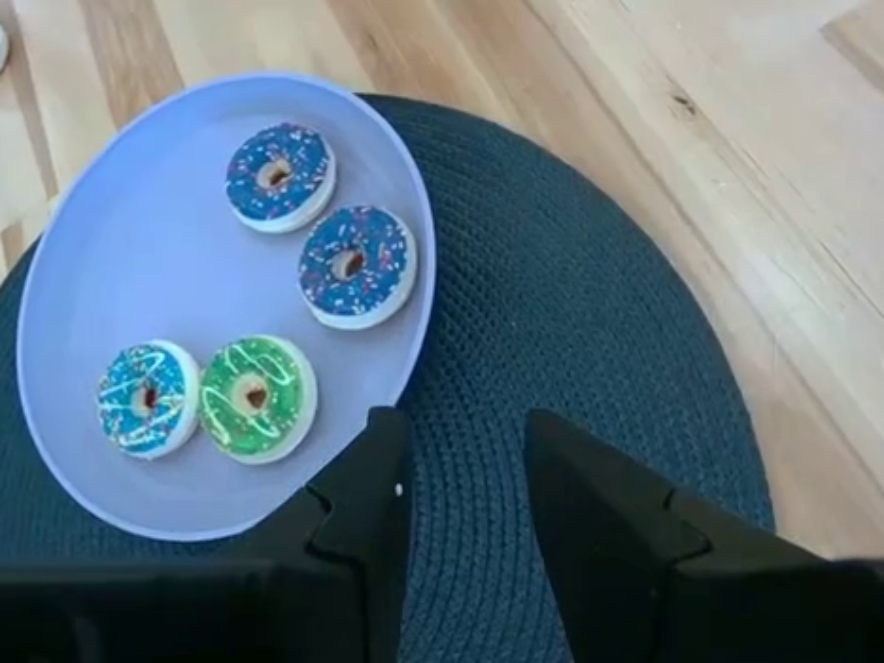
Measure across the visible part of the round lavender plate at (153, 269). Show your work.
Physical size ≈ 19.4 cm
Opposite edges: (44, 459), (399, 140)
Apparent size = √((399 − 44)² + (459 − 140)²) = 477 px
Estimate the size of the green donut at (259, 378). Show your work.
Physical size ≈ 4.8 cm
Opposite edges: (258, 337), (258, 463)
Apparent size = 463 − 337 = 126 px
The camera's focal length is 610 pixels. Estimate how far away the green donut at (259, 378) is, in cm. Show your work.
Distance from the camera = focal length × physical size ÷ apparent size = 610 × 4.8 ÷ 126 = 23.2 cm
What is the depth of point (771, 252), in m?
0.211
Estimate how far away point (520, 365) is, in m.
0.224
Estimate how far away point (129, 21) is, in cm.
35.0
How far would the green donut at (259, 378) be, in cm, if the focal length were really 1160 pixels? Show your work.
Distance from the camera = focal length × physical size ÷ apparent size = 1160 × 4.8 ÷ 126 = 44.2 cm
